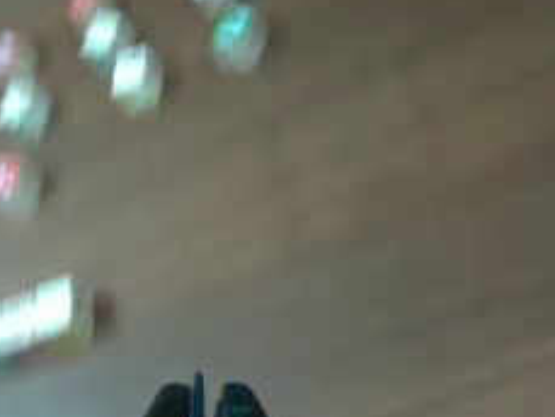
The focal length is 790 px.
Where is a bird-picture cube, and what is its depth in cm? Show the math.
Pixel: (27, 100)
Opposite edges: (15, 138), (34, 80)
Size in the image = √((34 − 15)² + (138 − 80)²) = 61 px
Physical size ≈ 5.7 cm
Distance from the camera = focal length × physical size ÷ size in the image = 790 × 5.7 ÷ 61 = 73.8 cm
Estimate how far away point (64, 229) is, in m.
0.626
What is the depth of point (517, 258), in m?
0.451
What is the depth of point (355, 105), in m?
0.561
